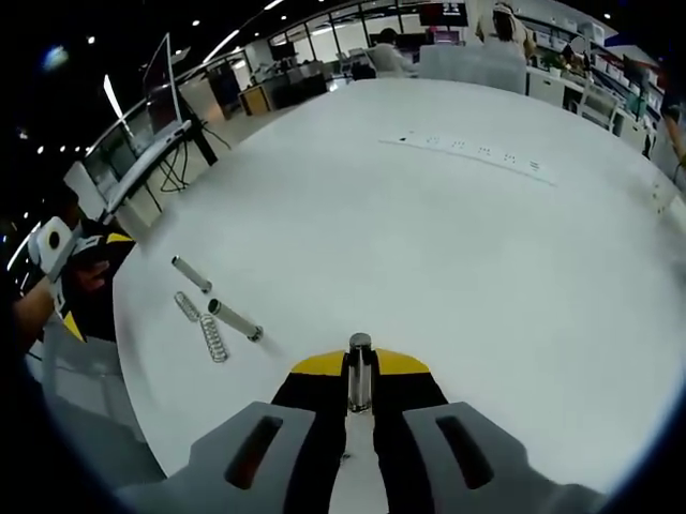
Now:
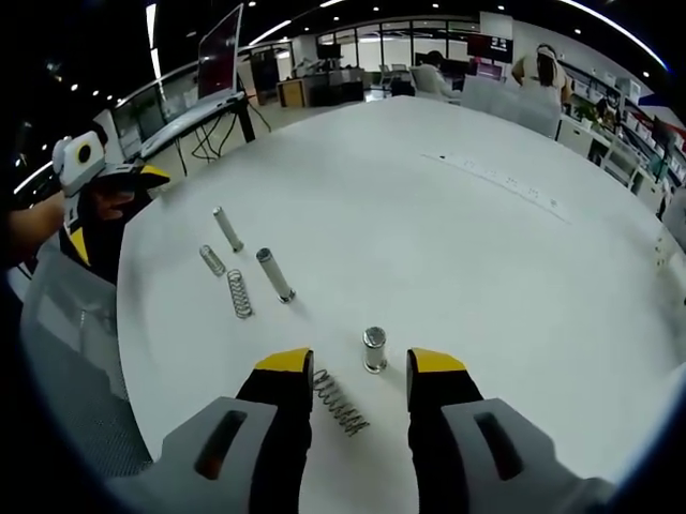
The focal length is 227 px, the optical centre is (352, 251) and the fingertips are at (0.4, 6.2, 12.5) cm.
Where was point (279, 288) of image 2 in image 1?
[244, 329]
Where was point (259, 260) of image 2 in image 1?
[212, 312]
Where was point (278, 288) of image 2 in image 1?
[242, 330]
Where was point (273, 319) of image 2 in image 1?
[247, 358]
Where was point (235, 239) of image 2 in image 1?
[201, 281]
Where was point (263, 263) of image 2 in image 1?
[216, 314]
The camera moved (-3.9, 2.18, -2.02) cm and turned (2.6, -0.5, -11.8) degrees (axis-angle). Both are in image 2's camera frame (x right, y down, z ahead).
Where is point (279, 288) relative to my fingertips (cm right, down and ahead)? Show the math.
Match in image 1: (244, 329)
Lens distortion: too large to triangulate
Estimated depth ≈ 18.2 cm
Right of the camera ≈ -6.2 cm
Down from the camera ≈ 3.1 cm
From the fingertips = (right, down, depth) − fingertips = (-6.2, 3.1, 18.2) − (0.4, 6.2, 12.5) = (-6.6, -3.1, 5.7) cm
Between the fingers? no
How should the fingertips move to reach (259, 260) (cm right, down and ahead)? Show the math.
Match in image 1: (212, 312)
Lens distortion: too large to triangulate
Estimated depth ≈ 15.5 cm
Right of the camera ≈ -6.7 cm
Down from the camera ≈ 0.7 cm
From the fingertips = (right, down, depth) − fingertips = (-6.7, 0.7, 15.5) − (0.4, 6.2, 12.5) = (-7.1, -5.5, 3.0) cm
Between the fingers? no
